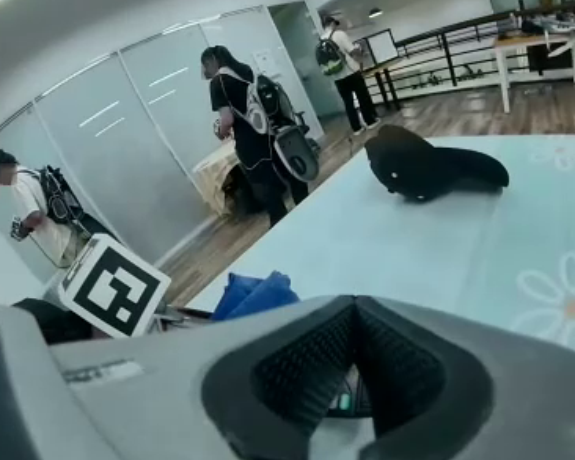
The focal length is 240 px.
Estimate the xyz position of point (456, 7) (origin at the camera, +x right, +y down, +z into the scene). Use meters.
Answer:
(4.624, -6.529, 3.774)

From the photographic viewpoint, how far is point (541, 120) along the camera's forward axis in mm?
1120

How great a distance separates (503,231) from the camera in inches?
10.27

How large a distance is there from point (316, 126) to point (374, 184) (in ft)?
11.399

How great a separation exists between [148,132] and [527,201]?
10.571ft

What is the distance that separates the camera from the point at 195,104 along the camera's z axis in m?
2.701

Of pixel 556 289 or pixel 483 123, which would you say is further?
pixel 483 123

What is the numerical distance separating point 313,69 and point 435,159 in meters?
4.219

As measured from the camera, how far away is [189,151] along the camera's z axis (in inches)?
111.63

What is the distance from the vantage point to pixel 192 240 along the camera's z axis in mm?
3111

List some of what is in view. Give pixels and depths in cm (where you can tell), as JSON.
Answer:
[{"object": "calculator", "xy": [346, 396]}, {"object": "cloth", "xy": [252, 295], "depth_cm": 28.4}]

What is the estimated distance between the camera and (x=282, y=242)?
556mm

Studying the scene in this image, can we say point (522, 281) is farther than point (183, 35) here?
No

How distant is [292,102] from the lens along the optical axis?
332.3 centimetres

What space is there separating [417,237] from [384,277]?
90 mm

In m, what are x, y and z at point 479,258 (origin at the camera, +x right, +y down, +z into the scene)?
(0.261, 0.053, 0.264)

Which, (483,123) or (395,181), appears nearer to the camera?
(395,181)

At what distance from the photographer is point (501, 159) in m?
0.344
